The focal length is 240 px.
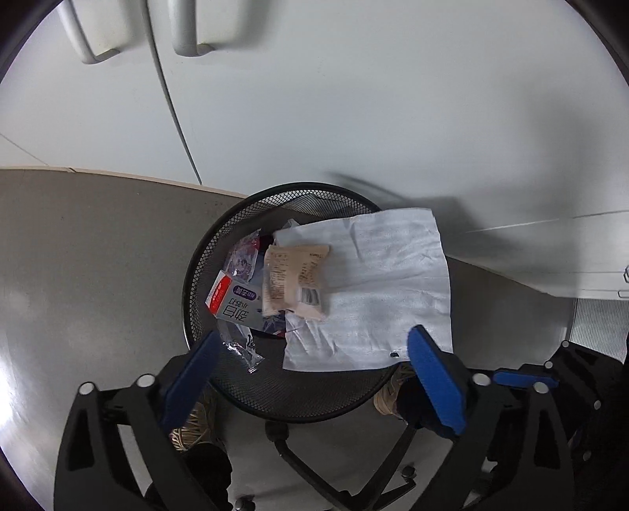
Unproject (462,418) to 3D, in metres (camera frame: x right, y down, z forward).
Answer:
(0.049, 0.052, 0.056)

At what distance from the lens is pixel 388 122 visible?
140 millimetres

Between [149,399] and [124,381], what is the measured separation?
534 millimetres

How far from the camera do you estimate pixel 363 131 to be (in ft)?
0.52

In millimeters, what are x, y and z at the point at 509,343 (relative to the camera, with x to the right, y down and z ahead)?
(851, 355, 751)

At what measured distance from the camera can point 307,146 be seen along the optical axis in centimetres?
19.7

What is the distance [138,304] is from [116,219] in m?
0.19

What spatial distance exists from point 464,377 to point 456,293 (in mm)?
671

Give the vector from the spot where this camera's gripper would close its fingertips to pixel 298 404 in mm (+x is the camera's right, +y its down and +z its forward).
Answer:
(-17, 135, 123)

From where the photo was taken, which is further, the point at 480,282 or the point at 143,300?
the point at 480,282

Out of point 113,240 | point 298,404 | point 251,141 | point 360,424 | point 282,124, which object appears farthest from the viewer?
point 360,424

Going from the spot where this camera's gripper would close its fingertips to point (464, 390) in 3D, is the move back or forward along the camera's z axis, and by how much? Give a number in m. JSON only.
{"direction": "back", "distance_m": 0.067}

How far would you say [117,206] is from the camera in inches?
14.85

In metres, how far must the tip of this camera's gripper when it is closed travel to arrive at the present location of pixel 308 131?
0.14

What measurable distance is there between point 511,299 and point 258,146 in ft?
3.45

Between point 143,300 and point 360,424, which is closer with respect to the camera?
point 143,300

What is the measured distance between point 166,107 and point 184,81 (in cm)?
4.4

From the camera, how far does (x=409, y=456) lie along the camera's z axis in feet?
1.73

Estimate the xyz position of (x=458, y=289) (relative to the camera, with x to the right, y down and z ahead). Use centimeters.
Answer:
(43.6, 8.2, 63.2)

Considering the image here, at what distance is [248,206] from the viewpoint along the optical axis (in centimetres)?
22.8

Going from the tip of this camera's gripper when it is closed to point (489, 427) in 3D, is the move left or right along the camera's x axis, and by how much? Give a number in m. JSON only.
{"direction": "right", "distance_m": 0.052}

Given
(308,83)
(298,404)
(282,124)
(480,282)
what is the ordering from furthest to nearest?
(480,282) → (298,404) → (282,124) → (308,83)

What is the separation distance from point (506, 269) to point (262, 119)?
0.76 m

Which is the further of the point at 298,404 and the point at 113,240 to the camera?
the point at 113,240

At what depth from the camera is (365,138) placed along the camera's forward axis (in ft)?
0.55

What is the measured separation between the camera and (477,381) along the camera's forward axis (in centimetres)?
6.5

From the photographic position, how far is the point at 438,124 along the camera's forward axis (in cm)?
12.6
